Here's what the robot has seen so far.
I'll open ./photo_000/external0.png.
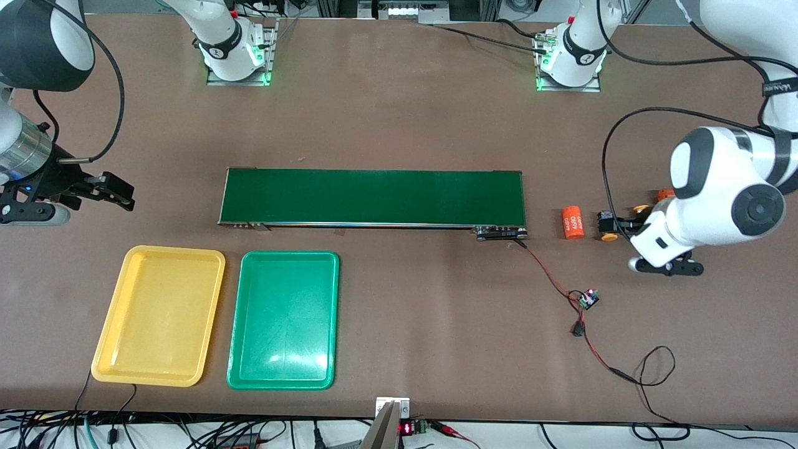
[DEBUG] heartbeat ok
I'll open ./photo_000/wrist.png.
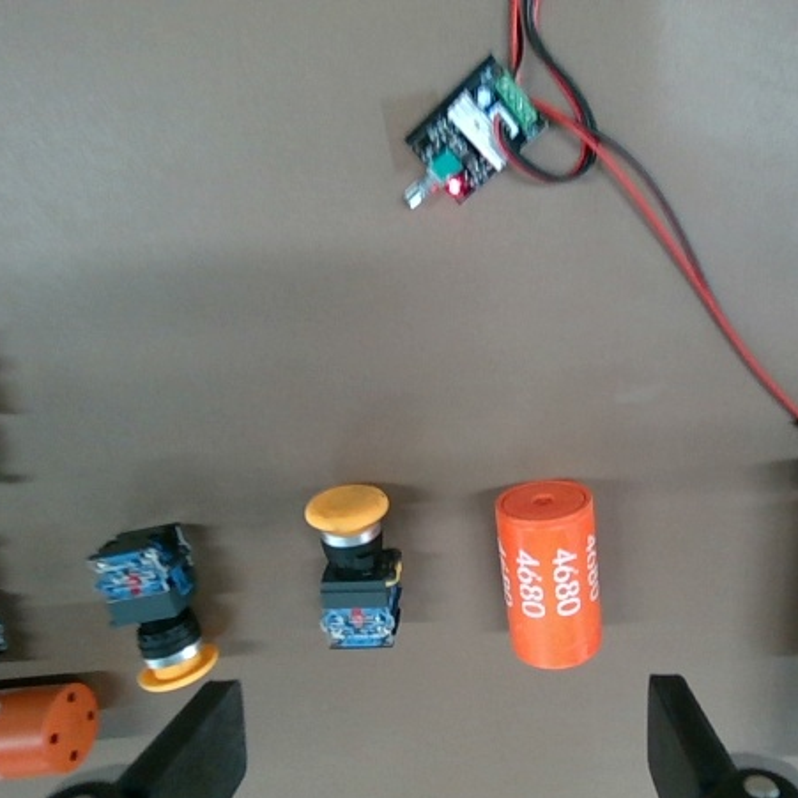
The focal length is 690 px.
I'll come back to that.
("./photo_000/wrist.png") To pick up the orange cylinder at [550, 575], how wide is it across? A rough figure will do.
approx. 46 mm
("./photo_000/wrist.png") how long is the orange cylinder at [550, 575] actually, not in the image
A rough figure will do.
approx. 91 mm
